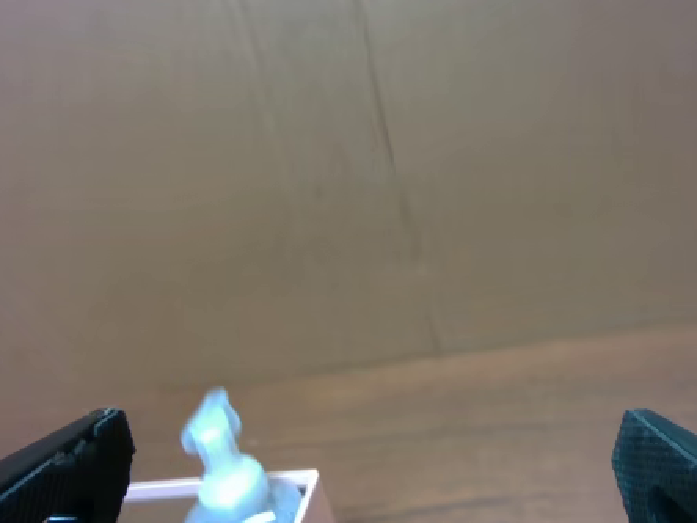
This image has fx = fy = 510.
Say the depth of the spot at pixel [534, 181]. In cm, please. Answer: 56.7
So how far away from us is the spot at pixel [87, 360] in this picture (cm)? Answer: 81.7
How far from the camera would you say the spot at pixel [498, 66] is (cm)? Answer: 53.6
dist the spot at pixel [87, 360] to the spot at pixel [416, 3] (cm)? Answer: 70.8
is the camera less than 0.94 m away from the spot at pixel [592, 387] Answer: Yes.
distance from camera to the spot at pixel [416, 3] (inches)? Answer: 21.1
